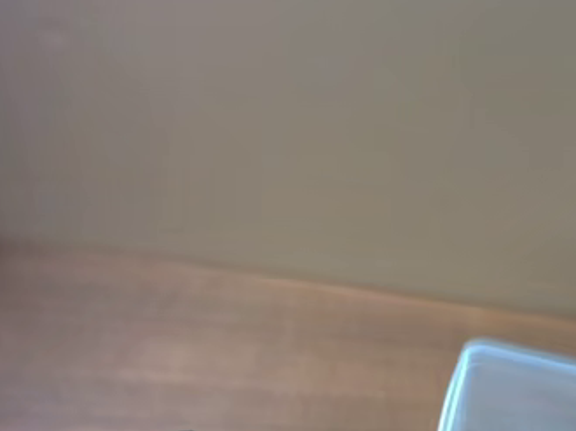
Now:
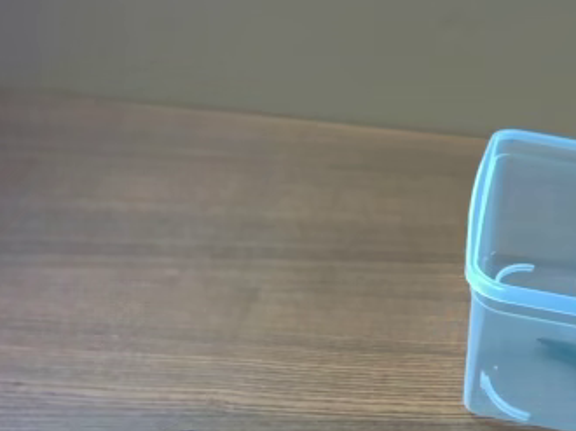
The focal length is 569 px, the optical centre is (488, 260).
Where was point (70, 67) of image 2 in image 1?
[119, 228]
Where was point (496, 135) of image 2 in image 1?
[468, 347]
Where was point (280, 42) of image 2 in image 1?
[299, 220]
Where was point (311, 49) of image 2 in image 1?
[324, 226]
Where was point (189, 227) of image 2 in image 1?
[211, 400]
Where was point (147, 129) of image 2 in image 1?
[179, 290]
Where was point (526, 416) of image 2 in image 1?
out of view
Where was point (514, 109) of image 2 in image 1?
[494, 280]
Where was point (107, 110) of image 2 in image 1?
[146, 269]
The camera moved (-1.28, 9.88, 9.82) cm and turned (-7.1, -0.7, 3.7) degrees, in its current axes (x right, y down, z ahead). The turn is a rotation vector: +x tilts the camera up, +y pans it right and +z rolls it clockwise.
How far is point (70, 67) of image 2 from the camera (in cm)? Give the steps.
In image 1: (119, 228)
Lens distortion: too large to triangulate
Depth ~ 54.7 cm
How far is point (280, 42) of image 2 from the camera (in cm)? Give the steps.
In image 1: (299, 220)
Lens distortion: small
Corrected for the turn = (299, 220) rotated by (7.1, 0.7, -3.7) degrees = (299, 161)
Parallax in y = 161 - 42 = 119 px
Pixels from centre = 161 - 260 = -99 px
Depth = (focal length * move down - pixels from centre * move ahead) / parallax = (569 * 9.88 - (-99) * 9.82) / 119 = (5621.72 - (-972.18)) / 119 = 6593.9 / 119 = 55.4 cm
